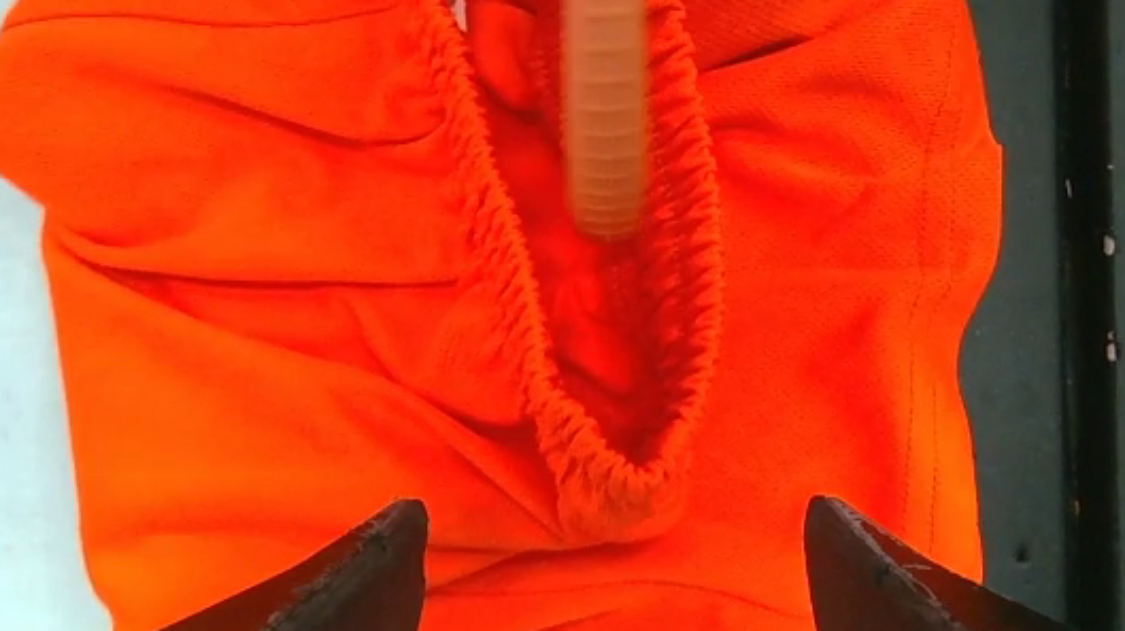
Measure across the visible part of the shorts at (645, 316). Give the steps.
Actual size ≈ 27.0 cm
Edges: (56, 316), (970, 316)
Apparent size = 970 − 56 = 914 px
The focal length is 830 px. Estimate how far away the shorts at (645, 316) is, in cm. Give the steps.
Distance = focal length × actual size / apparent size = 830 × 27.0 / 914 = 24.5 cm
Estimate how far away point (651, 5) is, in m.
0.186
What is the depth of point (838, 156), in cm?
23.1
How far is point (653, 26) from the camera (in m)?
0.188
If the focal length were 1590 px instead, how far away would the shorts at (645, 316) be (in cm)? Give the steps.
Distance = focal length × actual size / apparent size = 1590 × 27.0 / 914 = 47.0 cm
